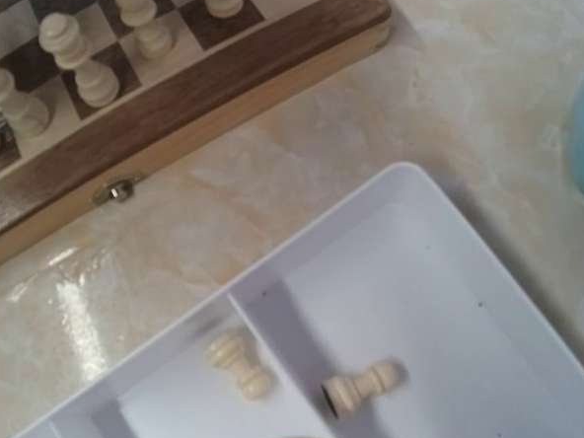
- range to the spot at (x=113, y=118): 204 millimetres.
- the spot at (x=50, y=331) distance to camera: 204 millimetres.
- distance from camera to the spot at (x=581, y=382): 155 millimetres.
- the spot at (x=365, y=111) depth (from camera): 225 millimetres.
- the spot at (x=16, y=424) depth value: 192 millimetres.
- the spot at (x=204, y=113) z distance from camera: 205 millimetres.
